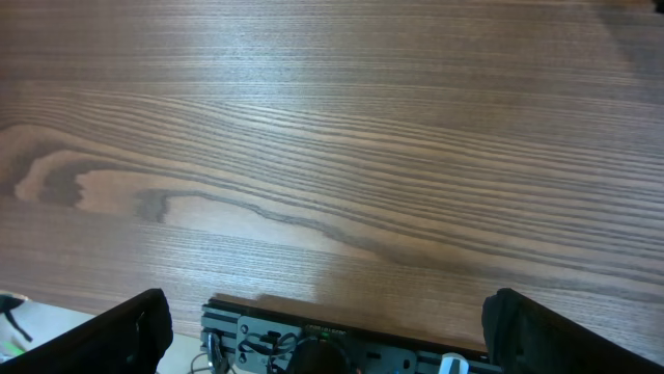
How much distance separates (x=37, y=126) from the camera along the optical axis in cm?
42.3

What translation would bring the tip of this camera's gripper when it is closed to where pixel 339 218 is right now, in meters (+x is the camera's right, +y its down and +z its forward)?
(0.008, 0.000, 0.272)

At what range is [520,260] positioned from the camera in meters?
0.339

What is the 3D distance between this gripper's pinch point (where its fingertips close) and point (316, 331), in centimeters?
30.0

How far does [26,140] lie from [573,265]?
0.656 meters

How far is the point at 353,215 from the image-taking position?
1.193 feet

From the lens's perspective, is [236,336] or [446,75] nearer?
[446,75]

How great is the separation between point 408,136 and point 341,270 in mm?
162

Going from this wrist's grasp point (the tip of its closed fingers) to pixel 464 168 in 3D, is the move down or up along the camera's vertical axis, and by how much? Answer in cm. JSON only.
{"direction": "up", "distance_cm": 5.3}

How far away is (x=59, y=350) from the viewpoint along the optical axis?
6.1 centimetres

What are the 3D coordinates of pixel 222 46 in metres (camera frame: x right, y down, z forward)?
(-0.121, -0.154, 0.365)

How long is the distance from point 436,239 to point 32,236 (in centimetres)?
52.3

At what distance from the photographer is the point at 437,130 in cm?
33.7

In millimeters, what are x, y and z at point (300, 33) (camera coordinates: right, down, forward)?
(-34, -160, 348)

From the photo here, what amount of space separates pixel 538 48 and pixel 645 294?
0.845 ft

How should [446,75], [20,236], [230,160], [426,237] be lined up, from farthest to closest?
[20,236] → [230,160] → [426,237] → [446,75]

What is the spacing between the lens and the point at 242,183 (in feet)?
1.254

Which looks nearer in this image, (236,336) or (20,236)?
(236,336)

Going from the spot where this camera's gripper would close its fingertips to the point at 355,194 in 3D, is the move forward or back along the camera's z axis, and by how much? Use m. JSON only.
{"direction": "forward", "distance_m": 0.265}

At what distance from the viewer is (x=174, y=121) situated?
15.25 inches

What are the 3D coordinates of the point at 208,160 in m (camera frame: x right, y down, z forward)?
(-0.144, -0.032, 0.386)

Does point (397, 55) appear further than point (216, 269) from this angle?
No

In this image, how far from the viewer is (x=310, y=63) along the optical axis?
1.148 feet

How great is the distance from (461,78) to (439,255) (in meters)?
0.179

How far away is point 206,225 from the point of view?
39.8 centimetres

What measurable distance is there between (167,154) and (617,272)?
0.492m

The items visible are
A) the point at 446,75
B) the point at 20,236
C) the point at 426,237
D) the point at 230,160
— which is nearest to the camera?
the point at 446,75
